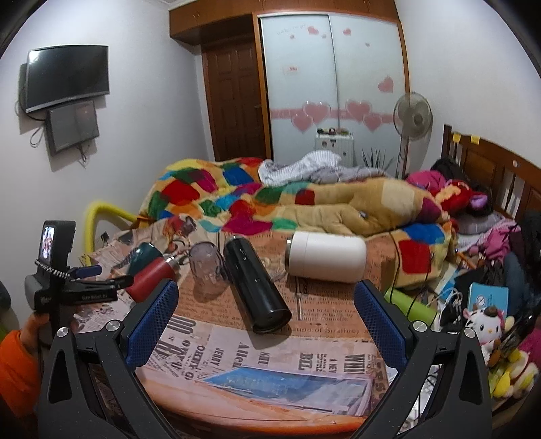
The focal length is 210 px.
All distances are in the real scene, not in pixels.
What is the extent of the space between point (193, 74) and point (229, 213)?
2565mm

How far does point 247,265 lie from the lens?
351 mm

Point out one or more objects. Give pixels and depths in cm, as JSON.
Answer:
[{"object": "green roll", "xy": [407, 302], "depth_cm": 40.5}, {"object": "black flask", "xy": [255, 287], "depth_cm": 30.8}, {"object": "white flask", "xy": [326, 257], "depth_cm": 33.1}, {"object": "colourful quilt", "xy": [271, 199], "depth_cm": 86.0}]

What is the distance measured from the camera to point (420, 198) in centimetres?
57.2

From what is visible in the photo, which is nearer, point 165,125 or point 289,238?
point 289,238

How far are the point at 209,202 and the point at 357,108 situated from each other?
1794 millimetres

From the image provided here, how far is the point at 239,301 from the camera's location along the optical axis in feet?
1.174

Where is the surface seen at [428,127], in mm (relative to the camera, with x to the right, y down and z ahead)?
(1402, -810, 1216)

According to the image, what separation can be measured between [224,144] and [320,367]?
117.38 inches

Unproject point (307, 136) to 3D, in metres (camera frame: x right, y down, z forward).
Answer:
(0.457, -0.894, 2.004)

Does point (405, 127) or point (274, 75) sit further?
point (274, 75)

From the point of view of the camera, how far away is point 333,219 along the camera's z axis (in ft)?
2.154

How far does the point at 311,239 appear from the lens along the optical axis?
1.154ft

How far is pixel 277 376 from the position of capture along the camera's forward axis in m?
0.235

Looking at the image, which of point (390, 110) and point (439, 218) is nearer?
point (439, 218)

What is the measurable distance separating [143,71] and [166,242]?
1.839 meters

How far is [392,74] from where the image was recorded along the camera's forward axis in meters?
1.413

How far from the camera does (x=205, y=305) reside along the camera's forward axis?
0.355 metres
